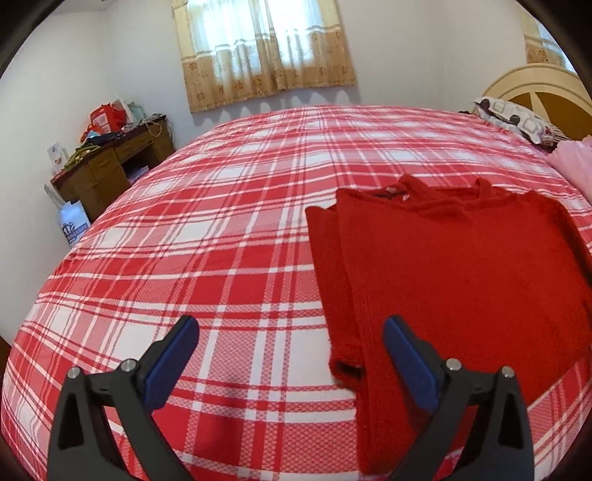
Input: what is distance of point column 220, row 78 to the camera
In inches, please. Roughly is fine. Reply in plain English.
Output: 58 in or so.
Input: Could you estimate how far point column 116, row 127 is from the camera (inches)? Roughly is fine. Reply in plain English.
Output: 55 in or so.
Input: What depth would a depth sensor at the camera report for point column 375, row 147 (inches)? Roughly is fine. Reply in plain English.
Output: The camera is 16 in from point column 375, row 147.
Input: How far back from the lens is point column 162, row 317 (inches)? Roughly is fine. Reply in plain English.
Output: It's about 7 in away.
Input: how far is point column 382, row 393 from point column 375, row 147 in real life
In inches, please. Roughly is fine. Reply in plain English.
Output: Straight line: 17 in.
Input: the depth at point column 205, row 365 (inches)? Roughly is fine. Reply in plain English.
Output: I'd say 6 in.
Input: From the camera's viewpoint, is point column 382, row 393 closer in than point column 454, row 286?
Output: Yes.
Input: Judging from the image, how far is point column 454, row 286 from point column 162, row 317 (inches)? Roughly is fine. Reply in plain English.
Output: 10 in or so.
